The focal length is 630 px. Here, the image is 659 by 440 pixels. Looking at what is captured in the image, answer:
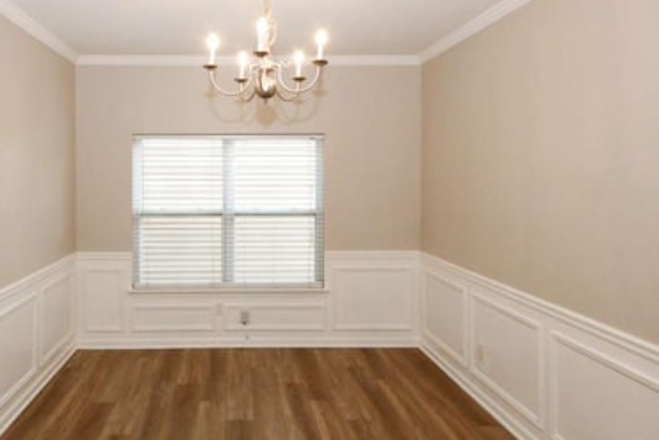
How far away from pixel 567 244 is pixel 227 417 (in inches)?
91.1

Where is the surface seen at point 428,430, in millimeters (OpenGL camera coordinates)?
(618, -1329, -3963)

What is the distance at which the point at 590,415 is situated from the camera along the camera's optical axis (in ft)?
10.4

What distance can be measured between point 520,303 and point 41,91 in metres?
3.69

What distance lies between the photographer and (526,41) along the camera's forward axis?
13.1ft

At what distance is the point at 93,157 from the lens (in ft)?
18.6

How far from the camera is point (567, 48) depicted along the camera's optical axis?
11.5ft

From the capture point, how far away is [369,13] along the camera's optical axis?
14.7 ft

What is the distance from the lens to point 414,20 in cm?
471

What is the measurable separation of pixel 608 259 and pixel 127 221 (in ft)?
13.5

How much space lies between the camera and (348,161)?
6016 millimetres

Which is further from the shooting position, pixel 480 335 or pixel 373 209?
pixel 373 209

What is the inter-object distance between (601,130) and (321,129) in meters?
3.14

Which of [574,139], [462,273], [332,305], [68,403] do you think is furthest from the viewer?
[332,305]

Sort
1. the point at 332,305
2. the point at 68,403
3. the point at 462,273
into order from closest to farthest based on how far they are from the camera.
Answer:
the point at 68,403 < the point at 462,273 < the point at 332,305

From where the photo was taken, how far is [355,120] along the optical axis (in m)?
6.02

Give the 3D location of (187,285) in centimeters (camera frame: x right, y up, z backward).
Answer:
(-135, -62, -585)

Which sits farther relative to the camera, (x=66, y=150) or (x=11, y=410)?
(x=66, y=150)

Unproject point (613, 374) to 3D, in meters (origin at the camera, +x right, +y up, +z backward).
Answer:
(1.29, -0.72, -2.99)

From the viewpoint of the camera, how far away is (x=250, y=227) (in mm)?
5955

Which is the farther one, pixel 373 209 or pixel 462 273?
pixel 373 209

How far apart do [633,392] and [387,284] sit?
3314mm

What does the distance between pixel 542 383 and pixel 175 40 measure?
12.0 feet
